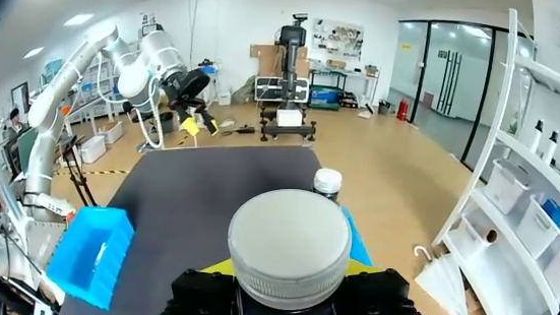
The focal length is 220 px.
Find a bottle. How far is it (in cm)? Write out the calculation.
Location: (326, 179)
Edges: (314, 180), (341, 187)
Size in pixels = √((341 − 314)² + (187 − 180)²) = 28 px
Physical size ≈ 4.0 cm
Distance = focal length × physical size ÷ size in pixels = 220 × 4.0 ÷ 28 = 31.4 cm
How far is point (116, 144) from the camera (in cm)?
217.9
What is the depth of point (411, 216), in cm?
169.3
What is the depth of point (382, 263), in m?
1.311
